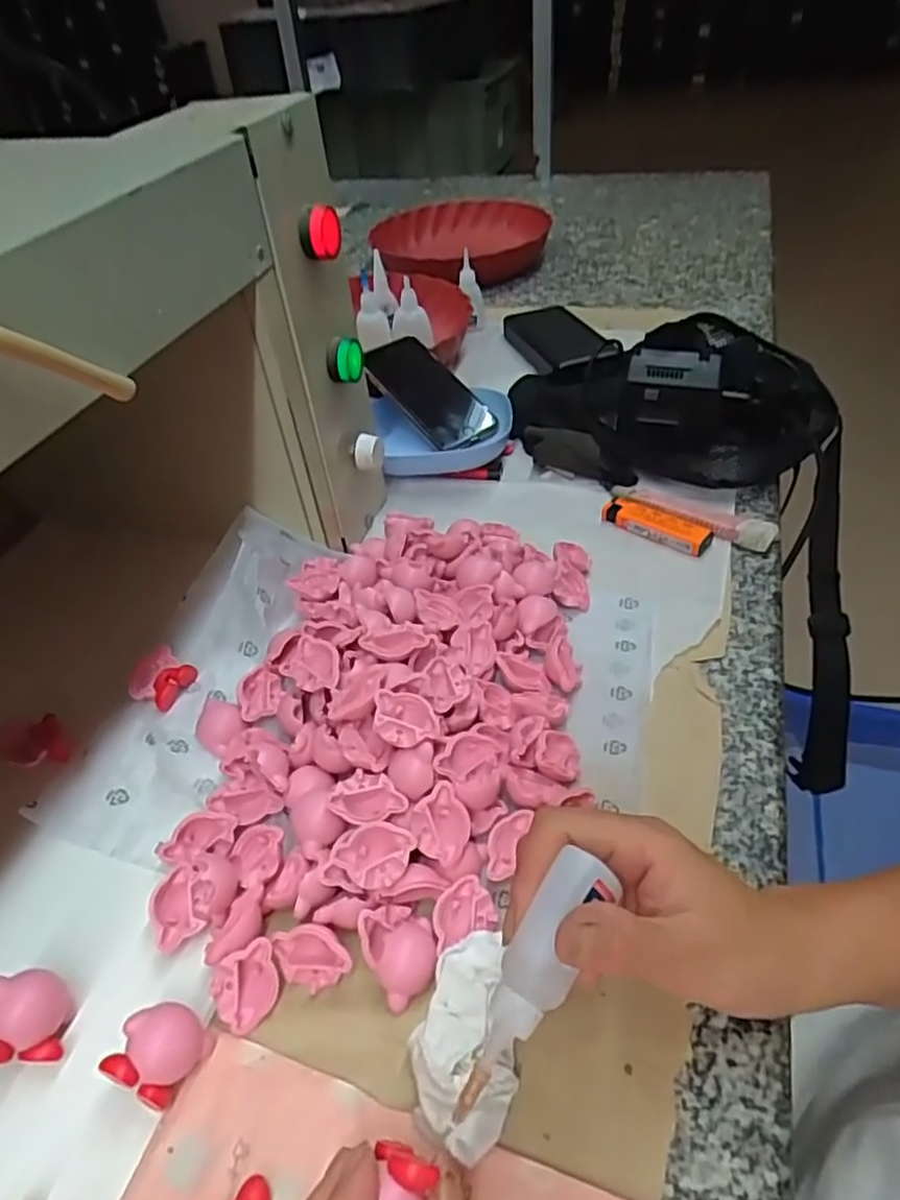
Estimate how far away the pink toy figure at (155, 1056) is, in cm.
29.2
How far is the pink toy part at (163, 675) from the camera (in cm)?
43.1
